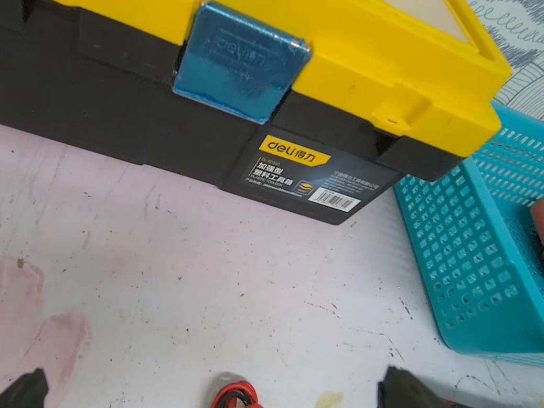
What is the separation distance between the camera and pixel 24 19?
0.170 metres

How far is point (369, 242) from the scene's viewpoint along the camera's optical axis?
14.74 inches

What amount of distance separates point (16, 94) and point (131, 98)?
84 millimetres

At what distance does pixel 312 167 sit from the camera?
0.287m

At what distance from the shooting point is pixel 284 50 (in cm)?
19.2

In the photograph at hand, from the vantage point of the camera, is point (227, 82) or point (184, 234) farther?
point (184, 234)

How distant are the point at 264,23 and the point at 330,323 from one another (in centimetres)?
22.1

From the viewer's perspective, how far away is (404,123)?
240mm

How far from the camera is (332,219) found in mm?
348

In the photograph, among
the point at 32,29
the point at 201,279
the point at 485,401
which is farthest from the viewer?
the point at 485,401

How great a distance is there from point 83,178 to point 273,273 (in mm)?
171

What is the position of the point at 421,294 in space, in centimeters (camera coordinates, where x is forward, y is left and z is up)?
(36.9, -13.8, -8.1)

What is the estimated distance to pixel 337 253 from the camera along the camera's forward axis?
34.6 centimetres

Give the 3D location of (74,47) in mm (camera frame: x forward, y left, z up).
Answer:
(191, 117, 87)

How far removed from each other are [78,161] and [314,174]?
0.192 m

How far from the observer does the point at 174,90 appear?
20.8 centimetres

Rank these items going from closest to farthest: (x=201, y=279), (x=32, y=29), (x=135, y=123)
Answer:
1. (x=32, y=29)
2. (x=135, y=123)
3. (x=201, y=279)

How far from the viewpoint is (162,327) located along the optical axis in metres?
0.235

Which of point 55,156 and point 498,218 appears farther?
point 498,218

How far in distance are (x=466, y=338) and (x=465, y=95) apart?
19.3 centimetres

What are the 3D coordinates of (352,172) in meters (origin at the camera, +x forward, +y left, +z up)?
(0.294, -0.061, 0.024)

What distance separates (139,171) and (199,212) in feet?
0.201

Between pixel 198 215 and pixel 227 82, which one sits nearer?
pixel 227 82
